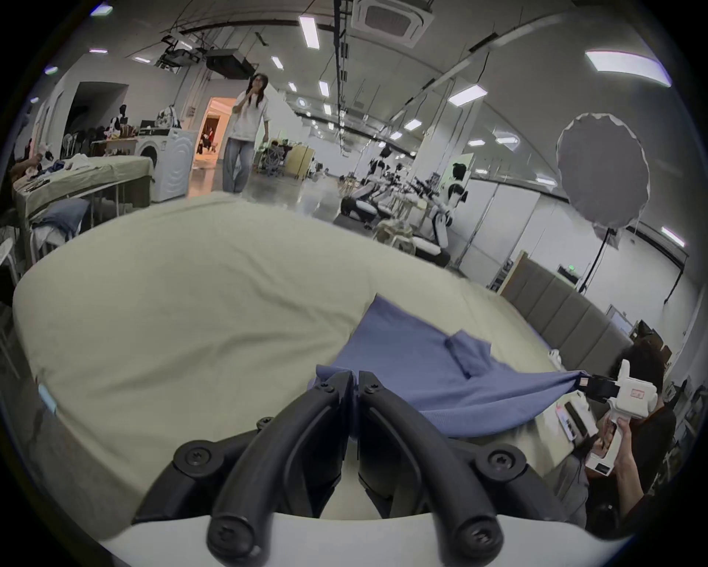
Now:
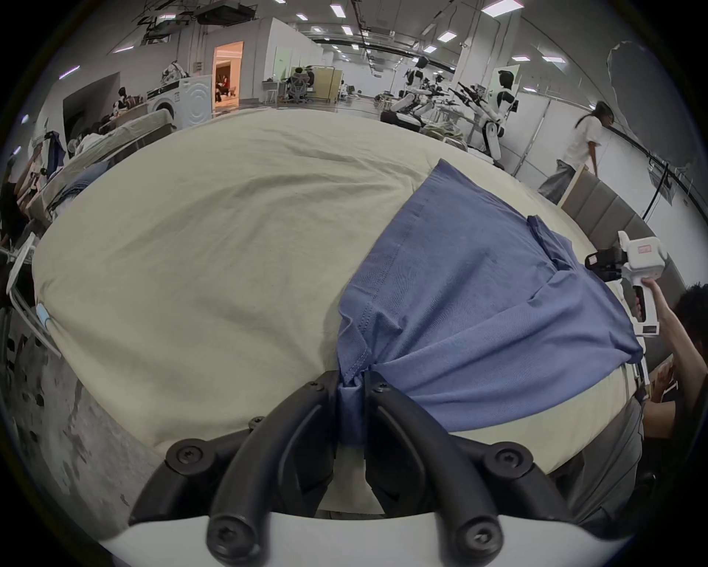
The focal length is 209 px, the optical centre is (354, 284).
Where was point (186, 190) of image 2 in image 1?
[172, 330]
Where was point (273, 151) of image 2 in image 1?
[241, 288]
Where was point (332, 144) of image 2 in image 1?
[290, 280]
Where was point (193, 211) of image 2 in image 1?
[185, 362]
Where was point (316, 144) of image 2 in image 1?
[277, 280]
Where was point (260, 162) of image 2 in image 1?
[231, 306]
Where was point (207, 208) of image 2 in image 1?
[197, 362]
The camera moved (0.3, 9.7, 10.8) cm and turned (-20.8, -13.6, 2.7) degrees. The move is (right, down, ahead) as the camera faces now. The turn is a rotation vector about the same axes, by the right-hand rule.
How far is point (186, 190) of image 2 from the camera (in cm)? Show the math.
Same point in image 1: (172, 330)
Lens distortion: too large to triangulate
Depth by eye ~ 18.5 cm
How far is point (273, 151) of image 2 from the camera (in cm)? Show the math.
Same point in image 1: (241, 288)
Lens distortion: too large to triangulate
Depth by eye ~ 28.7 cm
